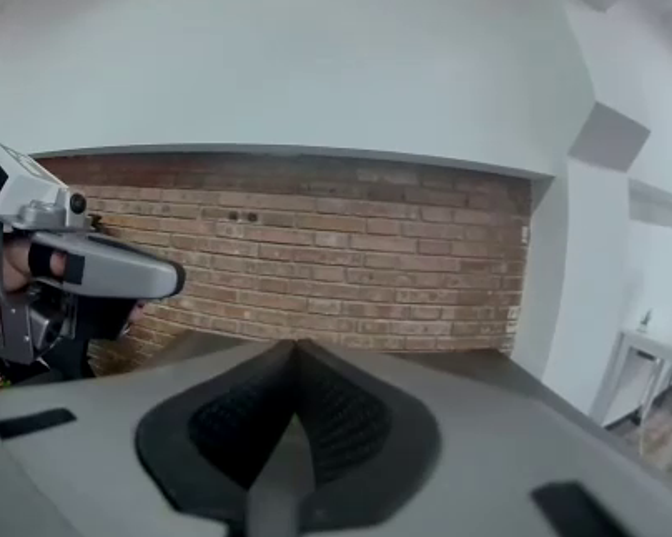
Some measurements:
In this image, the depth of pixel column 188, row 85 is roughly 24.2 in.
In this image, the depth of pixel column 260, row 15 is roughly 22.9 in.
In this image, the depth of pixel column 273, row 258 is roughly 34.0 in.
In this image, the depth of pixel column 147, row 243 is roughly 32.9 in.
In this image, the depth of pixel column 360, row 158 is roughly 32.3 in.
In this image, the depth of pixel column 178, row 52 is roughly 23.1 in.
